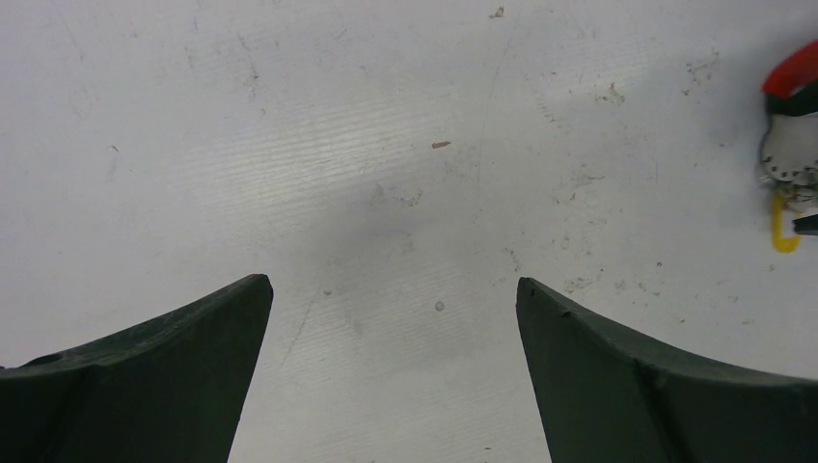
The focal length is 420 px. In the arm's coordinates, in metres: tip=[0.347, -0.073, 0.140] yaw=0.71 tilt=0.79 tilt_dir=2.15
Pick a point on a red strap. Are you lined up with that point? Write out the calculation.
Red strap: at (793, 74)
Going straight down, the gripper lands at: (376, 241)
Error right in the picture ≈ 0.294 m
Error up in the picture ≈ 0.117 m
Picture right, in the arm's axes = (cos(yaw), sin(yaw)) = (cos(0.71), sin(0.71)) = (0.758, 0.652)
Picture up, in the arm's axes = (-sin(yaw), cos(yaw)) = (-0.652, 0.758)
Move = error right × picture right + error up × picture up = 0.294 × (0.758, 0.652) + 0.117 × (-0.652, 0.758) = (0.147, 0.280) m
Goal = tip + move = (0.347, -0.073) + (0.147, 0.280) = (0.494, 0.207) m
Distance to move = √(0.147² + 0.280²) = 0.316 m
Lined up (within 0.02 m)? 0.316 ≥ 0.02, so no
